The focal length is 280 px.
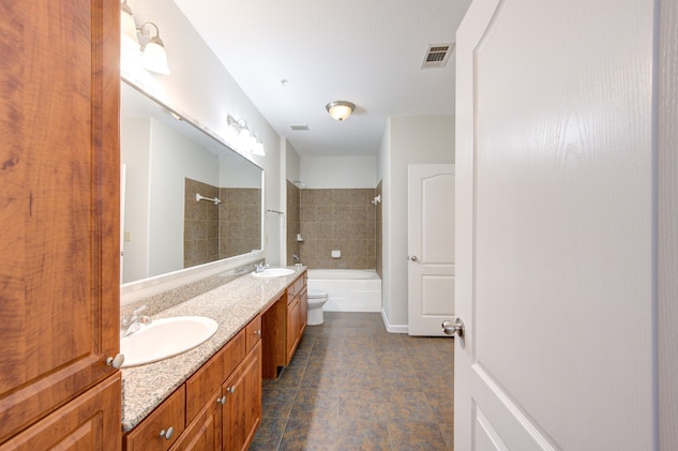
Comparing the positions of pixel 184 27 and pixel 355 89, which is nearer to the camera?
pixel 184 27

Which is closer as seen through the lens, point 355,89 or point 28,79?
point 28,79

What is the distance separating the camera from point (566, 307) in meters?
0.50

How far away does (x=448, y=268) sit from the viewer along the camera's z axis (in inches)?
120

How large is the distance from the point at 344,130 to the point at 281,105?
3.35ft

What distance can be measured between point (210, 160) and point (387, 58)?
4.96 feet

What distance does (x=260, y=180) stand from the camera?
115 inches

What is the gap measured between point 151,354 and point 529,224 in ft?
4.74

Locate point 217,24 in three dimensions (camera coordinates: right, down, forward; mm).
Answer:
(-743, -1236, 1682)

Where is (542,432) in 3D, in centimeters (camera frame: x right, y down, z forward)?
(41, 41, 55)

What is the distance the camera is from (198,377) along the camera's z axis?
946mm

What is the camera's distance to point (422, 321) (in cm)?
309

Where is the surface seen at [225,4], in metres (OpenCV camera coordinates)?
(-0.64, -1.24, 1.54)

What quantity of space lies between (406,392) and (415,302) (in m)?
1.15

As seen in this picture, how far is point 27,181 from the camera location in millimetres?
436

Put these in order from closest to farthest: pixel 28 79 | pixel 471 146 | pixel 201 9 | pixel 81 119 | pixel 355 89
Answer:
pixel 28 79 → pixel 81 119 → pixel 471 146 → pixel 201 9 → pixel 355 89

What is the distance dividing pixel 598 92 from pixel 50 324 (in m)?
0.97

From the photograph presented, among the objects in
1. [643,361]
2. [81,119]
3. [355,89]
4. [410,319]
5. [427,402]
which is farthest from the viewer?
[410,319]

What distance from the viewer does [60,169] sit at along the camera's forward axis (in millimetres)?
484

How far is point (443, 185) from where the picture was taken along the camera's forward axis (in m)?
3.04

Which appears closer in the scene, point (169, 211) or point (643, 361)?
point (643, 361)

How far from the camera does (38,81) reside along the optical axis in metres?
0.45

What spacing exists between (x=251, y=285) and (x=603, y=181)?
2.08 m
